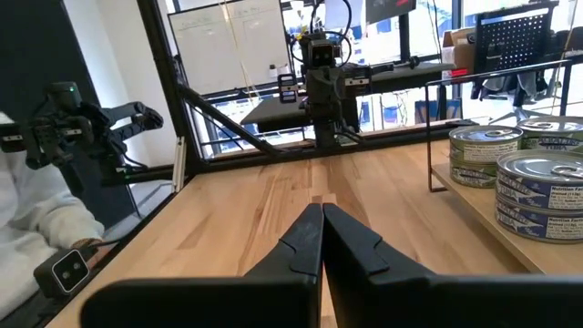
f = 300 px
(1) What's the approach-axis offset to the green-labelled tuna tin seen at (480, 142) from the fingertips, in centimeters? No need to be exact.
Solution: Around 27 cm.
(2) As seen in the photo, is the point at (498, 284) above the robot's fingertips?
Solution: No.
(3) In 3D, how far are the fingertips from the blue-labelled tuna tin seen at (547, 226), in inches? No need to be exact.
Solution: Around 11 in.
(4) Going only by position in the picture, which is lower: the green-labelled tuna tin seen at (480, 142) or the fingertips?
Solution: The fingertips.
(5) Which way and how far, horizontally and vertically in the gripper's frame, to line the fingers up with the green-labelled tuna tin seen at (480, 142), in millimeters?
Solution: 223 mm right; 51 mm down.
